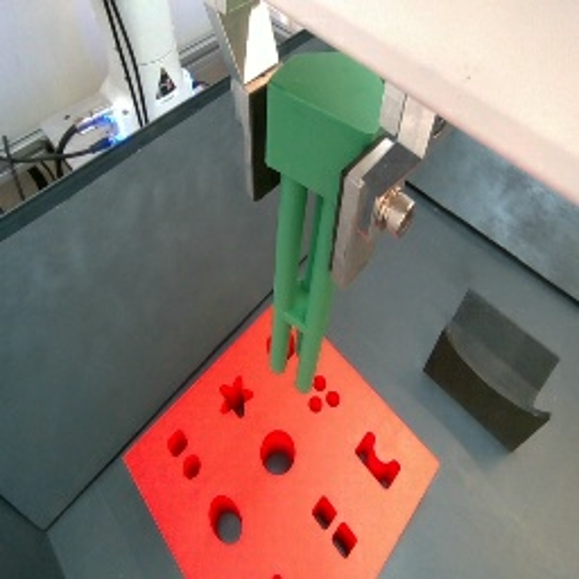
Is the surface at [324, 290] nearer to the camera than the surface at [127, 23], or the other way round?
the surface at [324, 290]

Is the surface at [315, 516] nearer to the camera than the surface at [68, 37], or the other way round?
the surface at [315, 516]

What's the distance to the surface at [222, 290] from the camera position? Use m.
around 0.472 metres

I want to know how far the surface at [541, 358] is from the camera. Use m.
around 0.439 metres

depth of the surface at [378, 383]
Use m.
around 0.455 metres

Next, the distance between the surface at [378, 383] and the surface at [315, 516]. Use m.
around 0.156 metres

